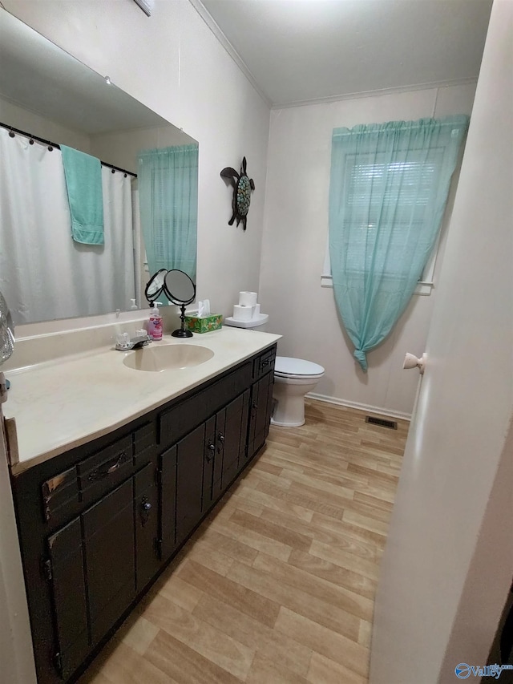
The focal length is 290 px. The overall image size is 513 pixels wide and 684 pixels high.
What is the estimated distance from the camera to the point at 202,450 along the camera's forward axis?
4.09 feet

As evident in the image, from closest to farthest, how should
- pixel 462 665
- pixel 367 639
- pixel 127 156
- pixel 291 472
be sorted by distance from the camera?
pixel 462 665 → pixel 367 639 → pixel 127 156 → pixel 291 472

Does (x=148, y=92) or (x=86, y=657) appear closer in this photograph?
(x=86, y=657)

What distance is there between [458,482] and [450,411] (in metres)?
0.12

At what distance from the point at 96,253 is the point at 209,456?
102 cm

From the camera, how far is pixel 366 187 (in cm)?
237

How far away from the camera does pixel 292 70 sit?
208 cm

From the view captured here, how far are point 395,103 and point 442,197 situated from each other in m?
0.81

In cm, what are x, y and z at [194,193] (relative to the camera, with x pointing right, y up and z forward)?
(-38, 90, 178)

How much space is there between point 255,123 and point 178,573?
9.70ft

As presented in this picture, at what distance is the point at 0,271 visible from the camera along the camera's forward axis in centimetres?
96

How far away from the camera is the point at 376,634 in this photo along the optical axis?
93 centimetres

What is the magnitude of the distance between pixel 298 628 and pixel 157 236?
181cm

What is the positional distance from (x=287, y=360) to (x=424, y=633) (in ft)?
6.77

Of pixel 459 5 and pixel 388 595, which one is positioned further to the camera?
pixel 459 5

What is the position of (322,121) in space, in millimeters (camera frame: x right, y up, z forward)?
(548, 1827, 2439)

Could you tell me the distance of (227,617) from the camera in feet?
3.51

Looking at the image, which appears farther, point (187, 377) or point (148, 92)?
point (148, 92)

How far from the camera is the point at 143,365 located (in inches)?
55.5

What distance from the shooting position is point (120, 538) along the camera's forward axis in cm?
88

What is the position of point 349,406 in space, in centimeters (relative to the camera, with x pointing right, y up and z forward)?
(88, -62, 279)

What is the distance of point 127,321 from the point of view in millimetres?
1454

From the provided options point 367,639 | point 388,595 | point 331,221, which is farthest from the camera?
point 331,221
